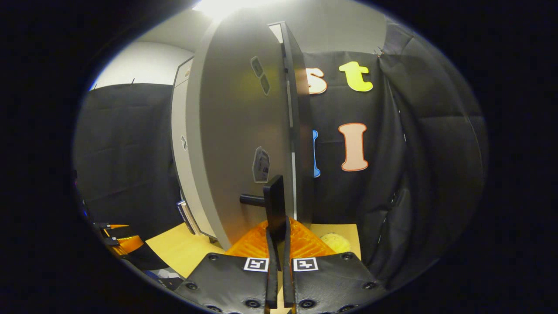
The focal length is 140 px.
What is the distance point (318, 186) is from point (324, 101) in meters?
0.551

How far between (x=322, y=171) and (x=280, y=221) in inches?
27.11

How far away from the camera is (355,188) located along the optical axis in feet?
2.399

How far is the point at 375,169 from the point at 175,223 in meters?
1.817

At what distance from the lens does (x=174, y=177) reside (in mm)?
1044

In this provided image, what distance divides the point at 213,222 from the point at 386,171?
85.3cm

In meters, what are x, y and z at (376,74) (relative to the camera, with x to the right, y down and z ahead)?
(0.609, -0.613, 0.568)

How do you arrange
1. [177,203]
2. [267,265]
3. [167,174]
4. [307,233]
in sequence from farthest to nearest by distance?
[167,174] > [177,203] > [307,233] > [267,265]

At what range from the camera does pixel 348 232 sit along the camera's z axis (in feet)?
2.145

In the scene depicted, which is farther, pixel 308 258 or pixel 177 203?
pixel 177 203

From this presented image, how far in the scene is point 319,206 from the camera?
2.640 ft

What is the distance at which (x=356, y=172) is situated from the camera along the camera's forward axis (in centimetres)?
71.5

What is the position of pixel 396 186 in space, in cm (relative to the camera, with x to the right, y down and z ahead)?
(67.5, 17.5, 60.0)

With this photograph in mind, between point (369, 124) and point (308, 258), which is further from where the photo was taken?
point (369, 124)

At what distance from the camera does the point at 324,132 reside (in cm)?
72.6

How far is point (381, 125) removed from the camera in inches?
24.85

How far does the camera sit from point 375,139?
2.143 ft

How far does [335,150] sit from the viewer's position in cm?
72.5

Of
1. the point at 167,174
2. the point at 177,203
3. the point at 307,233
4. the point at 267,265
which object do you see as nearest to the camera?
the point at 267,265

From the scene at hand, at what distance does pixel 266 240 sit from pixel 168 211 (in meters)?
1.538

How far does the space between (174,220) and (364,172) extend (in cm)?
172.8

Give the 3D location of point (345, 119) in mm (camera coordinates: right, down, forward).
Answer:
(355, -253, 687)

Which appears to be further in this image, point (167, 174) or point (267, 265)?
point (167, 174)
